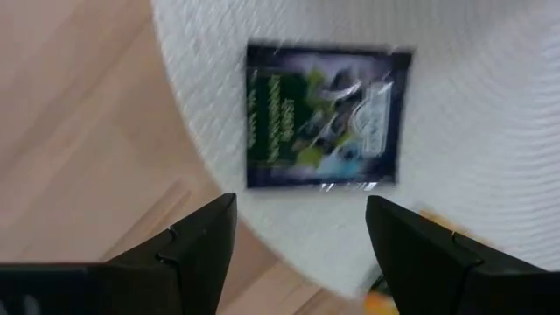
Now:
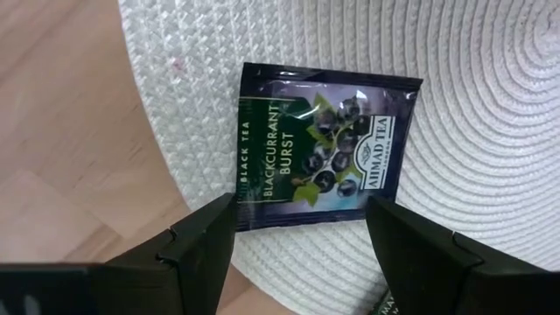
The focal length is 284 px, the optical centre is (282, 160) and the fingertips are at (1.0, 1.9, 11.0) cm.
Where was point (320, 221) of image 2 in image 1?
[325, 181]
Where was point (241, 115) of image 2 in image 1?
[248, 86]
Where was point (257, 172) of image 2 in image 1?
[264, 135]
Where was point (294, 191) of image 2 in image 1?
[297, 154]
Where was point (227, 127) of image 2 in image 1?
[237, 96]
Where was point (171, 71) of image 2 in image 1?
[191, 51]
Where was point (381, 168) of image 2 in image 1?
[380, 133]
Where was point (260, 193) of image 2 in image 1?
[267, 155]
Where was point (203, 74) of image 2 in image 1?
[217, 52]
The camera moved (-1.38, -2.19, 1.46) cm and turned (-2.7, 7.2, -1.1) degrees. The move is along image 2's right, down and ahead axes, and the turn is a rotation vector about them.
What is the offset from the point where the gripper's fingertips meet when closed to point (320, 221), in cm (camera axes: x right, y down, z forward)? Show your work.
In image 1: (325, 181)
Lens distortion: small
With the camera's turn undone = (325, 181) rotated by (2.7, -7.2, 1.1) degrees = (289, 168)
Disparity in y = 168 − 221 = -53 px
Pixels from centre = 168 − 160 = 8 px
Depth = (focal length × move down − pixels from centre × move ahead) / disparity = (284 × (-2.19) − 8 × 1.46) / (-53) = (-621.96 − 11.68) / (-53) = -633.64 / (-53) = 12.0 cm
Right of the camera = (x − centre x) × depth / focal length = (320 − 282) × 12.0 / 284 = 1.6 cm
Down from the camera = (y − centre y) × depth / focal length = (221 − 160) × 12.0 / 284 = 2.6 cm
Offset = (right, down, depth) − fingertips = (1.6, 2.6, 12.0) − (1.0, 1.9, 11.0) = (0.6, 0.7, 1.0) cm
Between the fingers? maybe
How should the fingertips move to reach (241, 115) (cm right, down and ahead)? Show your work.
In image 1: (248, 86)
Lens distortion: small
With the camera's turn undone = (248, 86) rotated by (2.7, -7.2, 1.1) degrees = (212, 69)
Disparity in y = 69 − 115 = -46 px
Pixels from centre = 69 − 160 = -91 px
Depth = (focal length × move down − pixels from centre × move ahead) / disparity = (284 × (-2.19) − (-91) × 1.46) / (-46) = (-621.96 − (-132.86)) / (-46) = -489.1 / (-46) = 10.6 cm
Right of the camera = (x − centre x) × depth / focal length = (241 − 282) × 10.6 / 284 = -1.5 cm
Down from the camera = (y − centre y) × depth / focal length = (115 − 160) × 10.6 / 284 = -1.7 cm
Offset = (right, down, depth) − fingertips = (-1.5, -1.7, 10.6) − (1.0, 1.9, 11.0) = (-2.5, -3.6, -0.4) cm
Between the fingers? no
